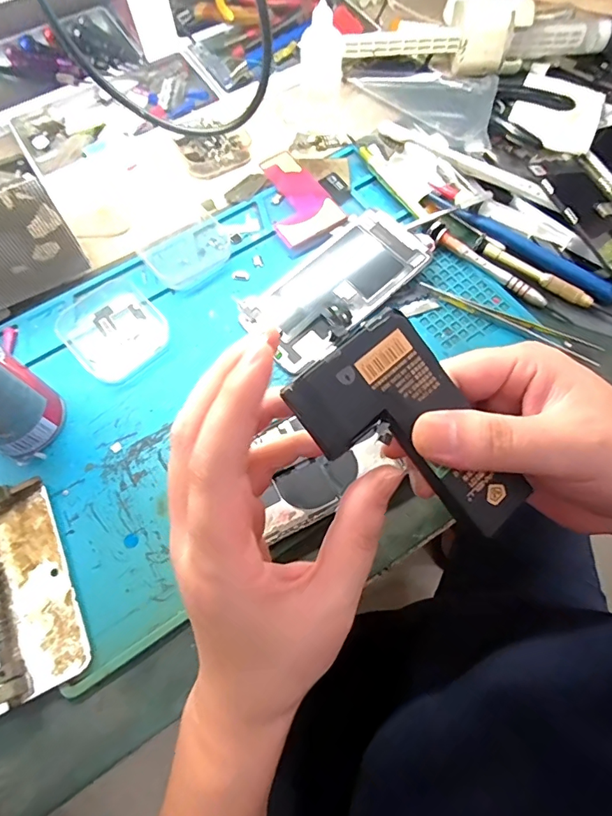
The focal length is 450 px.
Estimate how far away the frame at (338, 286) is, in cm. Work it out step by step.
Edge pixels: (277, 362), (431, 249)
Physical span ≈ 14.1 cm
Span in pixels = √((431 - 277)² + (362 - 249)²) = 191 px
Distance = focal length × physical span / span in pixels = 450 × 14.1 / 191 = 33.2 cm
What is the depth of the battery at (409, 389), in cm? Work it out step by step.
Edge pixels: (340, 341), (487, 537)
Physical span ≈ 9.6 cm
Span in pixels = √((487 - 340)² + (537 - 341)²) = 245 px
Distance = focal length × physical span / span in pixels = 450 × 9.6 / 245 = 17.6 cm
